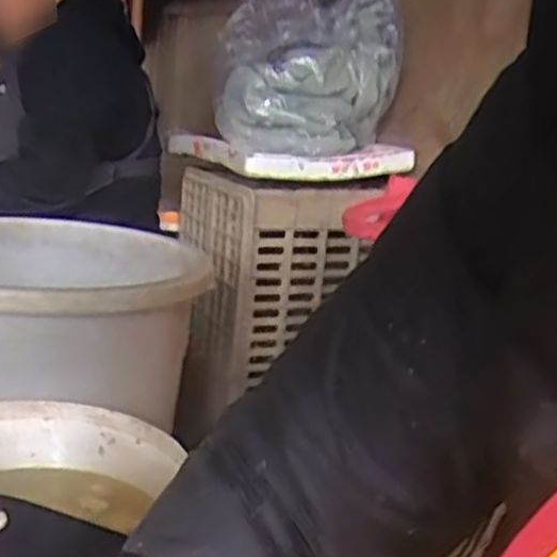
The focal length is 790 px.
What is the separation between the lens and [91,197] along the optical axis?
1.43 metres

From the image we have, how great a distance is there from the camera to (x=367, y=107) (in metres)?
1.38

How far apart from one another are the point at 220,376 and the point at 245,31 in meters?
0.61

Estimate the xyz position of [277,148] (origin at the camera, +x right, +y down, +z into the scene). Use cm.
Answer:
(-0.2, -21.6, 132.3)

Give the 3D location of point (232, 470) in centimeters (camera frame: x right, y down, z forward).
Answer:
(-1.9, 8.1, 33.6)

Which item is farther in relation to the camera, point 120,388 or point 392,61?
point 392,61

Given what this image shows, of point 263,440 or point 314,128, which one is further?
point 314,128

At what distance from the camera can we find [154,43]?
2.38m

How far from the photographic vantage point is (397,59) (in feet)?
4.55

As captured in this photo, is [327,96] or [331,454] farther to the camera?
[327,96]

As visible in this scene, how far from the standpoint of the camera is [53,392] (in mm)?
936

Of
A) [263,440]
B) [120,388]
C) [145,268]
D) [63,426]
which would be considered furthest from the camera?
[145,268]

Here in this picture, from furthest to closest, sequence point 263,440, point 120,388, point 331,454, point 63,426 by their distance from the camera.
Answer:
point 120,388, point 63,426, point 263,440, point 331,454

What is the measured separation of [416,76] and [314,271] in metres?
0.38

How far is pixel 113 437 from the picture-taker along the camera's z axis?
863 millimetres

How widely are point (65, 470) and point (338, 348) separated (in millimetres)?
664

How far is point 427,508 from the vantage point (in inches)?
11.71

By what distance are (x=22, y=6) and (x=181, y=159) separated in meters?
0.42

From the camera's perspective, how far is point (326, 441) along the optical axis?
302mm

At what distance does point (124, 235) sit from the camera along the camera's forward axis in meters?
1.27

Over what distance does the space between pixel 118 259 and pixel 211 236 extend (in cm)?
19.4

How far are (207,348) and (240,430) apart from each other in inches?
41.03

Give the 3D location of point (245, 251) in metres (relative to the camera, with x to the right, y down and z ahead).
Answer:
(-0.055, -0.044, 1.315)
